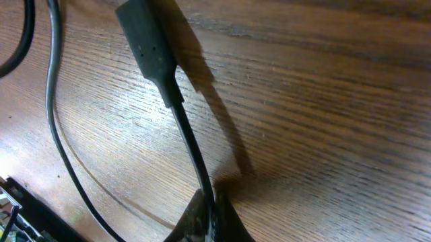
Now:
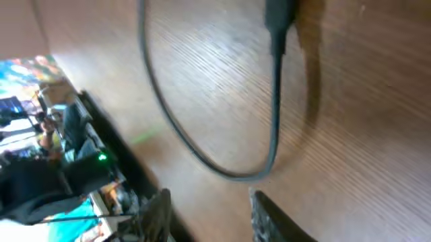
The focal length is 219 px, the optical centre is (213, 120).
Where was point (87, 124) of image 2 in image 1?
[18, 216]
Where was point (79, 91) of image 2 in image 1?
[5, 179]
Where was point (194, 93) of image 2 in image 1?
[97, 162]
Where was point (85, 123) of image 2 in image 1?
[15, 215]
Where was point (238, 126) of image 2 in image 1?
[141, 186]
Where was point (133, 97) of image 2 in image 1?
[53, 175]
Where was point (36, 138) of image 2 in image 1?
out of view
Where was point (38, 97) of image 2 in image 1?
out of view
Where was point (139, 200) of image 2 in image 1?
out of view
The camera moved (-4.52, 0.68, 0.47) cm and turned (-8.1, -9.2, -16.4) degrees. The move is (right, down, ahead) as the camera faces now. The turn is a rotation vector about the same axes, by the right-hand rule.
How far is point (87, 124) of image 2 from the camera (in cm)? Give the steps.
In image 1: (18, 216)
Lens distortion: small
With the camera's turn undone = (18, 216) rotated by (8.1, 9.2, 16.4) degrees = (66, 128)
Disparity in x = 66 − 87 = -21 px
Pixels from centre = 66 − 213 = -147 px
Depth = (focal length × move right − pixels from centre × move ahead) / disparity = (219 × (-4.52) − (-147) × 0.47) / (-21) = (-989.88 − (-69.09)) / (-21) = -920.79 / (-21) = 43.8 cm
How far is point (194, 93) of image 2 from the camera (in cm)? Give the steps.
In image 1: (97, 162)
Lens distortion: small
With the camera's turn undone = (97, 162) rotated by (8.1, 9.2, 16.4) degrees = (137, 102)
Disparity in x = 137 − 194 = -57 px
Pixels from centre = 137 − 213 = -76 px
Depth = (focal length × move right − pixels from centre × move ahead) / disparity = (219 × (-4.52) − (-76) × 0.47) / (-57) = (-989.88 − (-35.72)) / (-57) = -954.16 / (-57) = 16.7 cm
